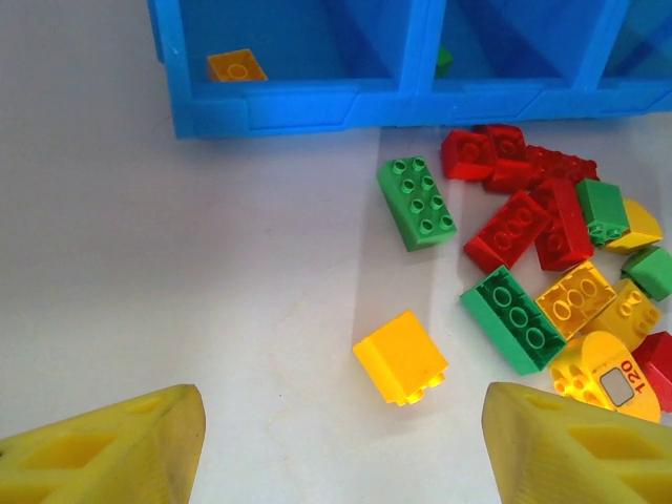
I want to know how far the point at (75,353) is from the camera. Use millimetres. 212 millimetres.
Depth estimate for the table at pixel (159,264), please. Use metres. 0.242 metres.
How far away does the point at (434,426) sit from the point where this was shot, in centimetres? 24.1 centimetres.
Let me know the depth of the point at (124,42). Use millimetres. 301 millimetres.
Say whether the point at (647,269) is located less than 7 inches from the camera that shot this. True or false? False.
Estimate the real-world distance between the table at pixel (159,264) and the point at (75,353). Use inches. 2.5 inches.
